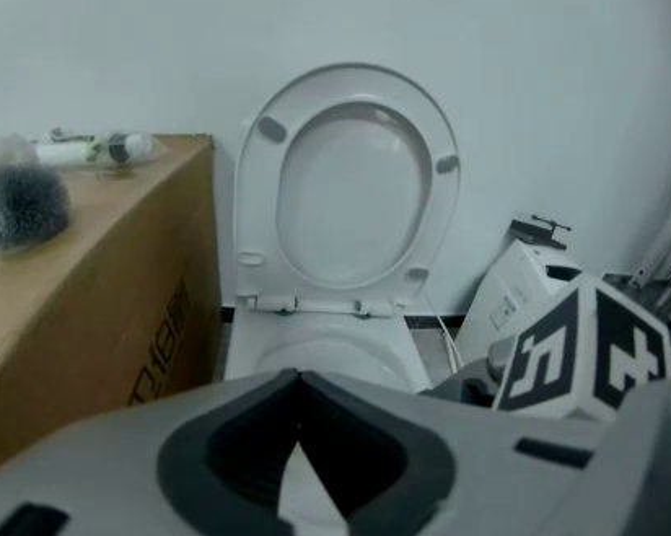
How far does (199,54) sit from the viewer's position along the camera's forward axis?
34.0 cm

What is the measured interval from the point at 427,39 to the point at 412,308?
0.851 metres

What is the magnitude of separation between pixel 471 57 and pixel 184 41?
633 millimetres

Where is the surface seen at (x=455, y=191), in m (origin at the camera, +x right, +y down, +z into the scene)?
(0.198, -0.122, 0.378)

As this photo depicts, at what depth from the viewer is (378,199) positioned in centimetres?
37.5

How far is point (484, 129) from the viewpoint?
550 millimetres

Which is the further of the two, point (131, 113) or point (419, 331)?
point (419, 331)

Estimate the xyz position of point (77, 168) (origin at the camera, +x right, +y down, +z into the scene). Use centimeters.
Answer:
(-42.1, -16.0, 25.4)

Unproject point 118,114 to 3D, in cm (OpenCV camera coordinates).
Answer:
(-48.1, -34.3, 36.2)

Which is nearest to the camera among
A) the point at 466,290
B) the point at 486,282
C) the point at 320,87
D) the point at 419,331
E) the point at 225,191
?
the point at 320,87

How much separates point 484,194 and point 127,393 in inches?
35.78

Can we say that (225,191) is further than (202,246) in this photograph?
Yes

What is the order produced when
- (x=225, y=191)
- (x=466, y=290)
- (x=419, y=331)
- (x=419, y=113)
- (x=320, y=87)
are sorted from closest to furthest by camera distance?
(x=320, y=87) → (x=419, y=113) → (x=225, y=191) → (x=466, y=290) → (x=419, y=331)

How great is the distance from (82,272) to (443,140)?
456 millimetres

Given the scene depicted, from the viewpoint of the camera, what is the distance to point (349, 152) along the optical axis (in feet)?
1.076

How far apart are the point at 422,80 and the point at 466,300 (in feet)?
2.746

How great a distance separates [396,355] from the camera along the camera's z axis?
468 mm

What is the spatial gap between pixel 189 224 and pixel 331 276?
0.901 feet

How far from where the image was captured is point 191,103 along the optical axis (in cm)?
39.8

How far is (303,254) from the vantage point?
1.315ft

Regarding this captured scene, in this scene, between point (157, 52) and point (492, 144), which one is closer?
point (157, 52)

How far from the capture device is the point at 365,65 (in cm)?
26.1

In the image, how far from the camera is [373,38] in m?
0.387
